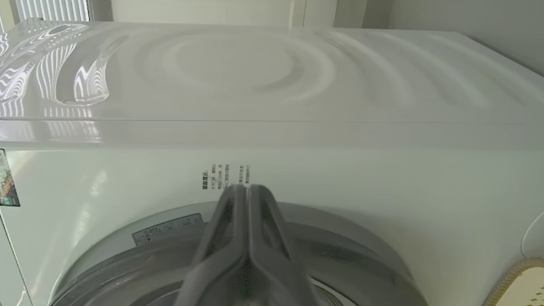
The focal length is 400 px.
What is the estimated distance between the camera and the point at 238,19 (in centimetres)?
126.8

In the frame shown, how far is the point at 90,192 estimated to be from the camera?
0.38 m

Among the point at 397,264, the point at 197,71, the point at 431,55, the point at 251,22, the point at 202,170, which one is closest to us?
the point at 202,170

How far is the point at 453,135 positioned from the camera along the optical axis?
44.0 centimetres

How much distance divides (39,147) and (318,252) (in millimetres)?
284

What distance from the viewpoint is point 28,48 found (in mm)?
570

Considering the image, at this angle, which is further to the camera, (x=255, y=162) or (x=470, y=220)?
(x=470, y=220)

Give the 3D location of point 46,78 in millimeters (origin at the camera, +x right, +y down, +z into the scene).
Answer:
(-286, -94, 483)

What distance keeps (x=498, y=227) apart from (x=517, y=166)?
3.02 inches

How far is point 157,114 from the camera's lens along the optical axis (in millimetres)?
437

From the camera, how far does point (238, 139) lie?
15.82 inches

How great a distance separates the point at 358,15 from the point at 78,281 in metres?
1.04

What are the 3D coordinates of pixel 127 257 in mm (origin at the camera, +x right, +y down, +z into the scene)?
(-143, 103, 378)

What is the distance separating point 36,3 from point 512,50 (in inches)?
49.21

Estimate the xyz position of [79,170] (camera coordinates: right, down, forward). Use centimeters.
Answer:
(-18.6, 1.7, 36.8)

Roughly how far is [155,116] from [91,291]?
0.20 meters

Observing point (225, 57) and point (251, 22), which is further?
point (251, 22)

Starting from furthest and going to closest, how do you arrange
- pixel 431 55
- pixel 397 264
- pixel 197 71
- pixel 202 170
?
pixel 431 55, pixel 197 71, pixel 397 264, pixel 202 170

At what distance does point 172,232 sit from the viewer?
0.41 metres

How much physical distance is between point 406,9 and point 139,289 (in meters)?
0.96

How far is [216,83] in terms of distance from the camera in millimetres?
517

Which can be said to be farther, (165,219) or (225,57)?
(225,57)

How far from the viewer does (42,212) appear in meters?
0.38
